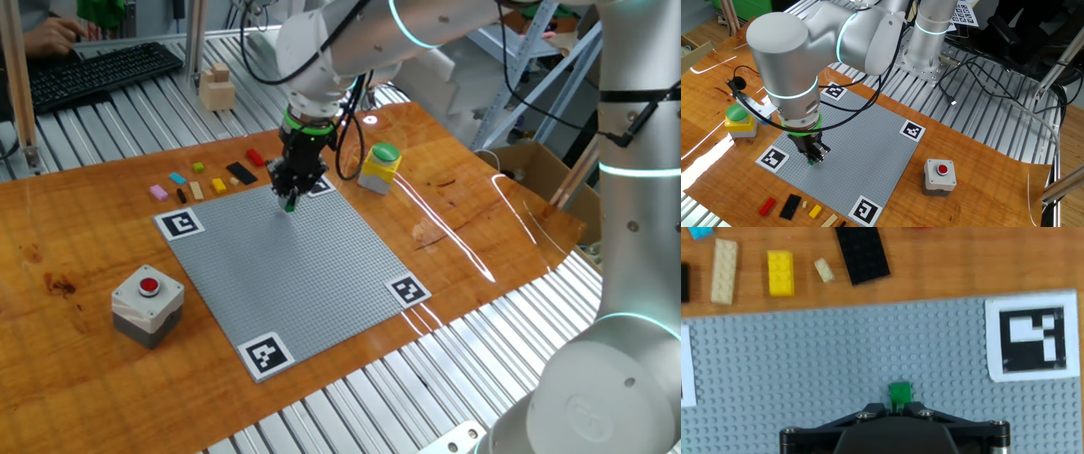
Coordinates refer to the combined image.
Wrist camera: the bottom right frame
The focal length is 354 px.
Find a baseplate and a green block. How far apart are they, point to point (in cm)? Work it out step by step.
Baseplate: pixel (839, 351), depth ≈ 28.7 cm
Green block: pixel (900, 395), depth ≈ 28.0 cm
Offset in the image plane ≈ 5.9 cm
Depth offset = 28.7 − 28.0 = 0.7 cm
Total distance = √(offset in the image plane² + depth offset²) = √(5.9² + 0.7²) = 5.9 cm
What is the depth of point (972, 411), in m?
0.288
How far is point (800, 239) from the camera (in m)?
0.283
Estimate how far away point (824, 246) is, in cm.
28.3
